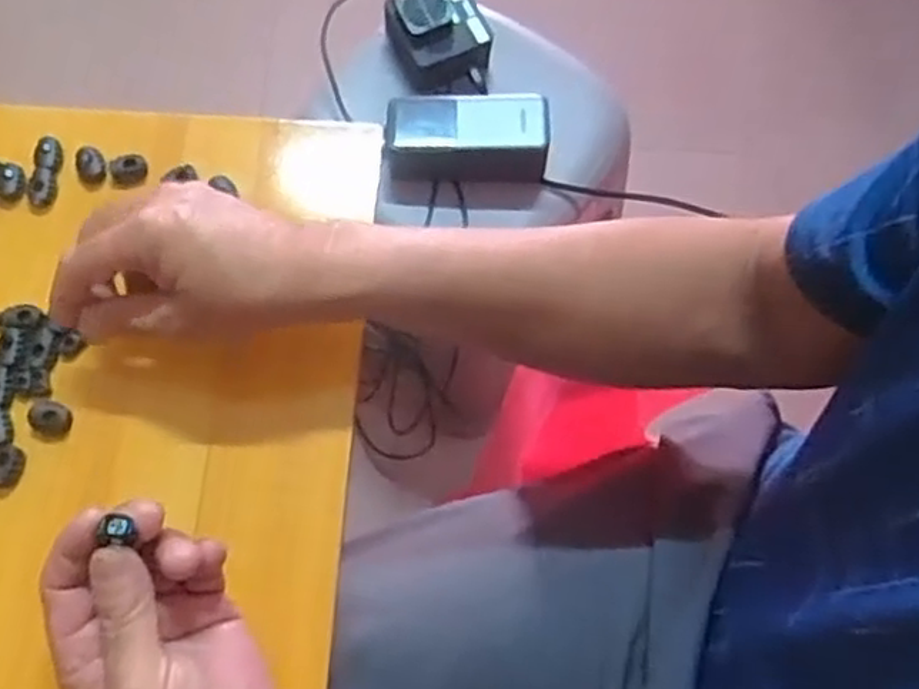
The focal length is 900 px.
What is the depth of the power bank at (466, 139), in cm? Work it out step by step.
Endpoints: (383, 139), (550, 139)
Real size ≈ 13.7 cm
Apparent size = 550 - 383 = 167 px
Distance = focal length * real size / apparent size = 900 * 13.7 / 167 = 73.8 cm
